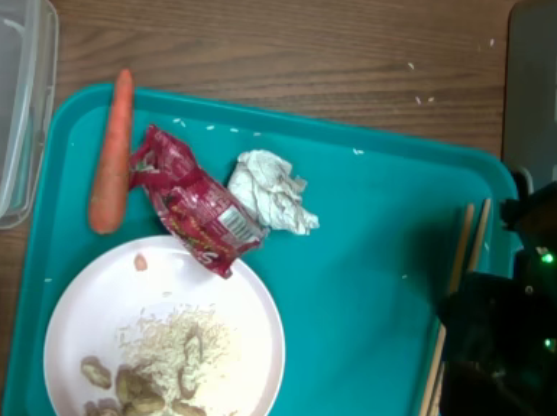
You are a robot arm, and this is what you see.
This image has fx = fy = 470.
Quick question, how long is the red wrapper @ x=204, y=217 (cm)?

About 11.5 centimetres.

